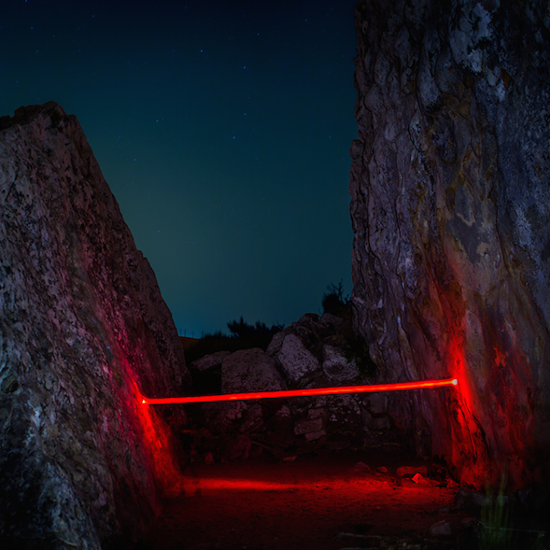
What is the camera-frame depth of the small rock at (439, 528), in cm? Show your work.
Opposite edges: (428, 529), (451, 529)
True span across the line of sight ≈ 19.2 cm
Span in the image = 451 - 428 = 23 px
Focal length ≈ 430 px
Distance = focal length · true span / span in the image = 430 · 19.2 / 23 = 359.0 cm
